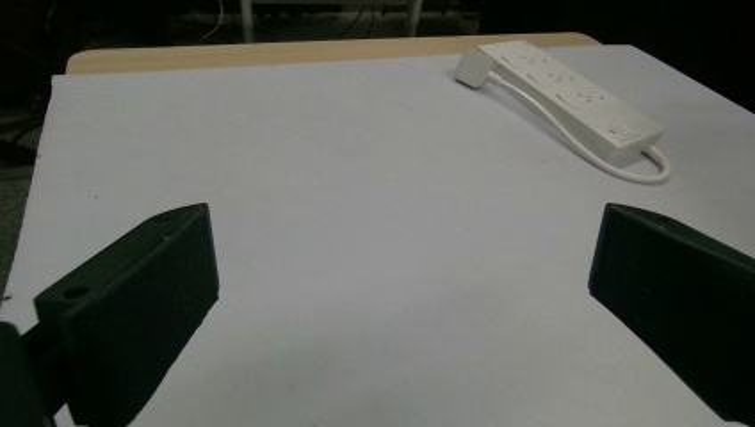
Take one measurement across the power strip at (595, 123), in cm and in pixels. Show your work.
Actual span ~ 23.8 cm
Opposite edges: (474, 49), (668, 169)
Span in the image = sqrt((668 - 474)**2 + (169 - 49)**2) = 228 px
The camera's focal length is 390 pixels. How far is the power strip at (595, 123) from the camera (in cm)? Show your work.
Depth = focal length * actual span / span in the image = 390 * 23.8 / 228 = 40.7 cm
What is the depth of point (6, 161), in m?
1.17
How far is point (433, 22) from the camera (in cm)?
220.5
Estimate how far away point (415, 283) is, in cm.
25.7
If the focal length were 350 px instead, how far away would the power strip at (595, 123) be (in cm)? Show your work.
Depth = focal length * actual span / span in the image = 350 * 23.8 / 228 = 36.5 cm
